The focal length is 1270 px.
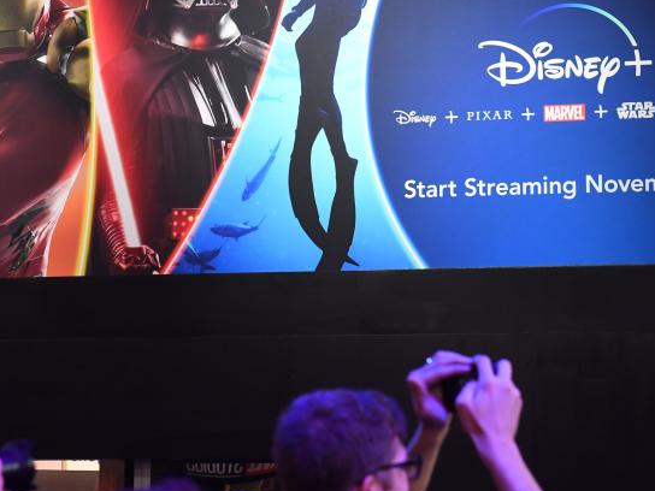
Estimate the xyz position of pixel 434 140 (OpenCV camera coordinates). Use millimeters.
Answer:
(475, -472, 5733)

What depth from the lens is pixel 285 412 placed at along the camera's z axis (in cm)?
186

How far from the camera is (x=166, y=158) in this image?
5.81m

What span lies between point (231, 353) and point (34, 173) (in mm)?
1283

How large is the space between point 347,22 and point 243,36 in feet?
1.57

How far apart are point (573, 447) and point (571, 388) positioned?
242 millimetres

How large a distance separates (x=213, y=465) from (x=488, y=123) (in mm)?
2163

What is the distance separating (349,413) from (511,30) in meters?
4.22

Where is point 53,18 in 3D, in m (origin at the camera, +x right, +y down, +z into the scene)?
(-1.29, -1.07, 5.91)

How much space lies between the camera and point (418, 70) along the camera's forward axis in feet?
18.9

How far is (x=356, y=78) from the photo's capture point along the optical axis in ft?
18.9

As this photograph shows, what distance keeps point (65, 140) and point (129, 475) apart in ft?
5.15

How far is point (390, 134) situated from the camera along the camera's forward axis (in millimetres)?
5741

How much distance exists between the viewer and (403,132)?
5742 mm

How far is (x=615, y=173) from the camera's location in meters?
5.65

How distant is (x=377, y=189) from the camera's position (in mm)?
5728

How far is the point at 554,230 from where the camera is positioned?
5655 mm

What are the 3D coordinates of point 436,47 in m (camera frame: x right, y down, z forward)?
(0.49, -0.89, 5.77)
